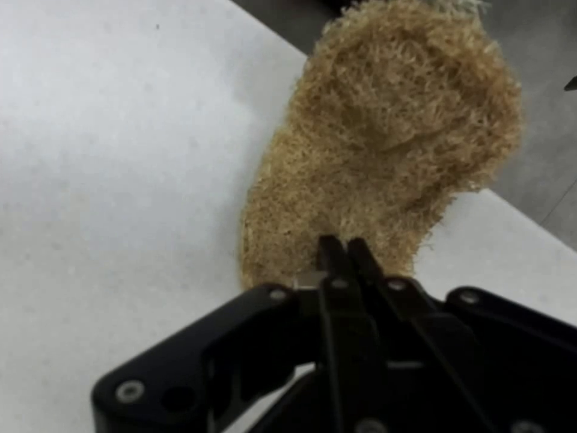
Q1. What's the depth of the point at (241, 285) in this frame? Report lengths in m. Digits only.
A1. 0.185

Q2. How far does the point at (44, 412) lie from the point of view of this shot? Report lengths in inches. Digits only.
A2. 7.7

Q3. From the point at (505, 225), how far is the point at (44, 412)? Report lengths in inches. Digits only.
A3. 8.6

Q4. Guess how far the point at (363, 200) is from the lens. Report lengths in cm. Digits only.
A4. 16.9

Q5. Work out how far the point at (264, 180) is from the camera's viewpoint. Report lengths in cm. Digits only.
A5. 17.0

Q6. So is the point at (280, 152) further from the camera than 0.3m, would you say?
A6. No.

